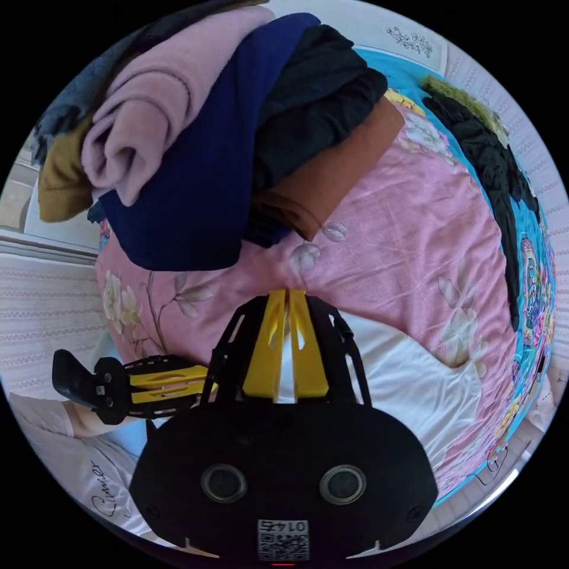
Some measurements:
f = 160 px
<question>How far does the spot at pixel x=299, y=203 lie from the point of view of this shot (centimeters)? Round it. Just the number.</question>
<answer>11</answer>
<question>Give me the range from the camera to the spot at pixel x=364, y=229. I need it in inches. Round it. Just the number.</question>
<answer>6</answer>
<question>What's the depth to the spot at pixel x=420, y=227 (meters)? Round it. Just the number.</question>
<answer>0.13</answer>
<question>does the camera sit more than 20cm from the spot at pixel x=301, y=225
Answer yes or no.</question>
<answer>No.</answer>
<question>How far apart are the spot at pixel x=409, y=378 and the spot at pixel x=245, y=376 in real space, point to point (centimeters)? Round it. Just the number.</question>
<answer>18</answer>
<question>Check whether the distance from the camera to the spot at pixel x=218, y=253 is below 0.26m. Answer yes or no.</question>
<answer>Yes.</answer>
